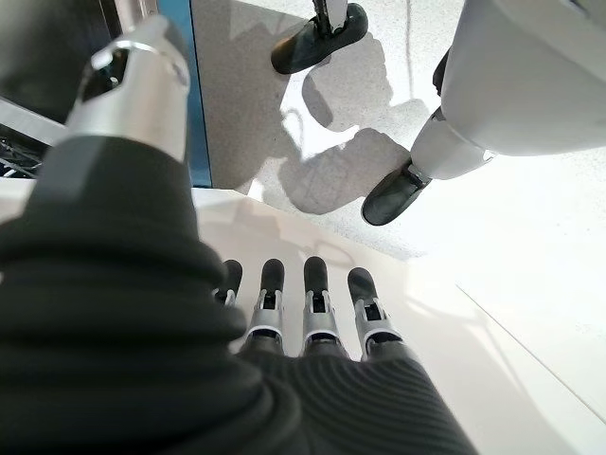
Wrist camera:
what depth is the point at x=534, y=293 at Close to 0.530 m.
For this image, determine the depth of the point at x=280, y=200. The camera is 0.616 m from the point at x=280, y=200.
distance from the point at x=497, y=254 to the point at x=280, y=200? It comes to 0.407 m.
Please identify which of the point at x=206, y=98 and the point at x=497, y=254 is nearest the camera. Should be the point at x=497, y=254.
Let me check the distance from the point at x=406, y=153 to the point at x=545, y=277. approx 0.317 m
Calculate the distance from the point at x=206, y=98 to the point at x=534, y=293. Looks like 0.722 m.
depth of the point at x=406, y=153 Roughly 0.560 m.
